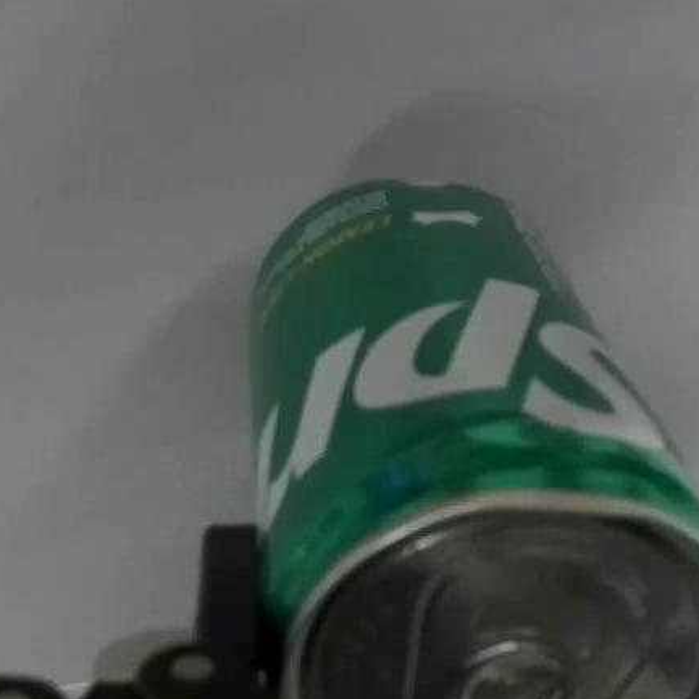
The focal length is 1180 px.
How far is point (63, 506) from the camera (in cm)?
32.8
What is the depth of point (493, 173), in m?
0.271
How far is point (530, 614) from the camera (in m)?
0.139
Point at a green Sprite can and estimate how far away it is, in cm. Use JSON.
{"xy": [506, 601], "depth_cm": 13.8}
